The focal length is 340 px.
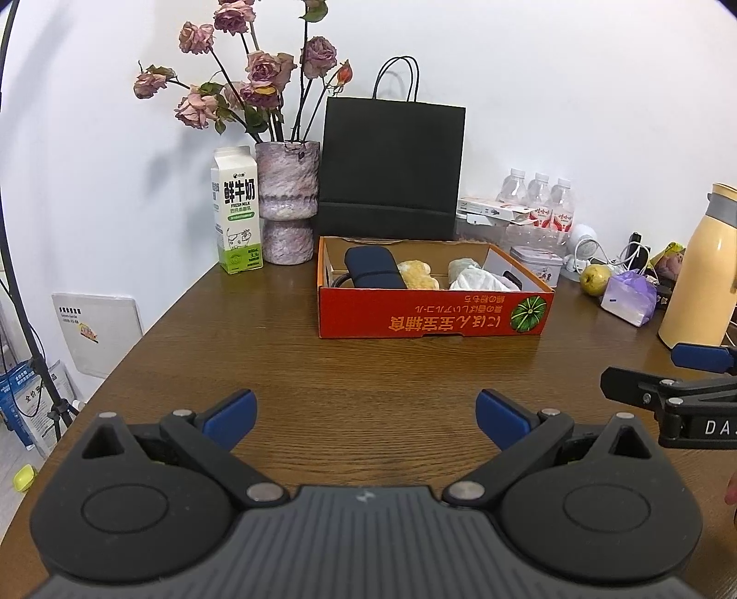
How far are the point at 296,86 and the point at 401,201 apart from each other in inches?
13.38

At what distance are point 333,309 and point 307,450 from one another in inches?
7.19

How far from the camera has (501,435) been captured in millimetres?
112

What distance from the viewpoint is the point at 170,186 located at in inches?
27.41

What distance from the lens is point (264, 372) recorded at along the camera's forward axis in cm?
36.6

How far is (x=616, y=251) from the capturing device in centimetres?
74.3

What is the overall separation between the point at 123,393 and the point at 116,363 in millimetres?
846

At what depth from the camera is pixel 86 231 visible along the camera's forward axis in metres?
0.74

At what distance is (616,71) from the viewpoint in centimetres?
52.5

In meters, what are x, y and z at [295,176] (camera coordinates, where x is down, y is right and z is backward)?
(-0.235, -0.129, -0.581)

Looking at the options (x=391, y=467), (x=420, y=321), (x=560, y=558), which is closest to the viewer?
(x=560, y=558)

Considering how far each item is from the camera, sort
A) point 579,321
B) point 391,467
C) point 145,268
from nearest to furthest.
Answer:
1. point 391,467
2. point 579,321
3. point 145,268

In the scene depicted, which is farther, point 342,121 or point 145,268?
point 145,268

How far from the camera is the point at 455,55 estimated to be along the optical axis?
1.858ft

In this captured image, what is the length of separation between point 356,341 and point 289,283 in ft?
0.69

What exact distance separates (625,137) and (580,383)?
2.273ft

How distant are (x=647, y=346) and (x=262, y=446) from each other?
60.9cm

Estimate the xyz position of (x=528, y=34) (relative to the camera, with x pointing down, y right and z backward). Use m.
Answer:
(-0.609, 0.362, -0.520)

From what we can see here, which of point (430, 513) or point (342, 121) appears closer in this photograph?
point (430, 513)

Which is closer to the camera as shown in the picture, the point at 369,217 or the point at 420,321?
the point at 420,321

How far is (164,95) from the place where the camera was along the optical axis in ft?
1.94

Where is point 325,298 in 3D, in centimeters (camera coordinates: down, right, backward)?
(-1.0, -4.8, -40.3)

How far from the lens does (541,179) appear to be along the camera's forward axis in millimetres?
657
